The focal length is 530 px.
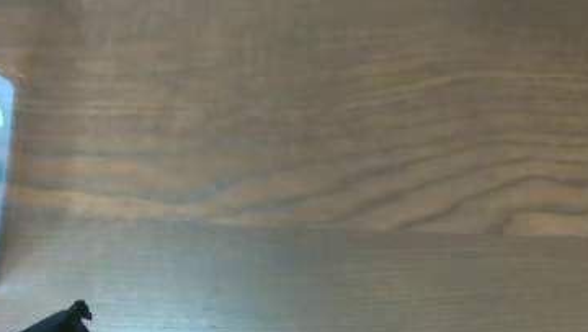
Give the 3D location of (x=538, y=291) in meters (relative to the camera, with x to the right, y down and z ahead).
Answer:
(0.180, 0.093, 0.375)

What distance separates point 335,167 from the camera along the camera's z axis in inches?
15.63

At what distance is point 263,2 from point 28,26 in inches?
7.23

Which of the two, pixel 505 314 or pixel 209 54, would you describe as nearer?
pixel 505 314

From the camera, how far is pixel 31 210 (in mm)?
413

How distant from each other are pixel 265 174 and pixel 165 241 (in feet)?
0.289

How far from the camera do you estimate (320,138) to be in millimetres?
400

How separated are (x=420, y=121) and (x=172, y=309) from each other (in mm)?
230

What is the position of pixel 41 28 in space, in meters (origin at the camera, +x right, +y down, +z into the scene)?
(-0.194, -0.107, 0.427)

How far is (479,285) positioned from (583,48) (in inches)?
7.87

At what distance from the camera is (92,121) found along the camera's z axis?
1.365ft

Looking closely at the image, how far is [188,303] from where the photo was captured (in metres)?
0.396

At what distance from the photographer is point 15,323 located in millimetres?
405

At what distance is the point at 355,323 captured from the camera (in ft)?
1.261

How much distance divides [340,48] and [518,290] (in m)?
0.225

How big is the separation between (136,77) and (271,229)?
6.15 inches

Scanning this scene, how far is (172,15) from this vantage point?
1.377 feet

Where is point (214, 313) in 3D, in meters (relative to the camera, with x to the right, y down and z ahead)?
(-0.056, 0.107, 0.394)

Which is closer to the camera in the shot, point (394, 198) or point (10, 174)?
point (394, 198)

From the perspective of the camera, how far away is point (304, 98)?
1.326 ft
